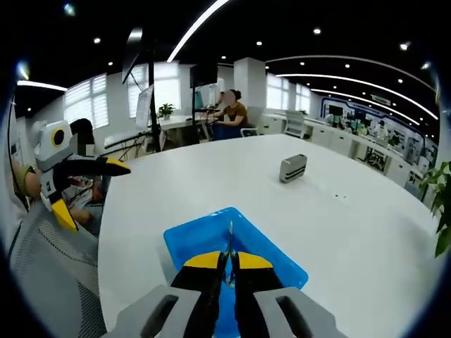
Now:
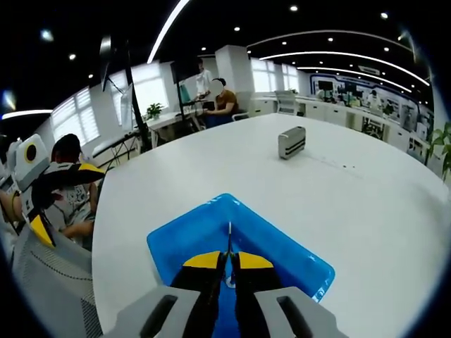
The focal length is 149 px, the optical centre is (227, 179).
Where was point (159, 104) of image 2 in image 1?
[172, 105]
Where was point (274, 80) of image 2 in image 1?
[286, 98]
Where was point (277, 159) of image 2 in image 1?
[278, 182]
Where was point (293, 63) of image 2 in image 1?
[307, 84]
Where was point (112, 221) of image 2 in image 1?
[122, 214]
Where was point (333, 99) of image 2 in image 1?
[341, 125]
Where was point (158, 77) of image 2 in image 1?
[175, 78]
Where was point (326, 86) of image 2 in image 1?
[336, 111]
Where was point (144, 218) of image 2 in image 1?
[154, 216]
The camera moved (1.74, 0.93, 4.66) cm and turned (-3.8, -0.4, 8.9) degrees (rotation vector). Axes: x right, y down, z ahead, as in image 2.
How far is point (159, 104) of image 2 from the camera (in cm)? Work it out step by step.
Same point in image 1: (172, 105)
Lens distortion: too large to triangulate
Estimated depth ~ 268.9 cm
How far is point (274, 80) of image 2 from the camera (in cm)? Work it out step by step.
Same point in image 1: (286, 98)
Lens distortion: too large to triangulate
Estimated depth ~ 471.8 cm
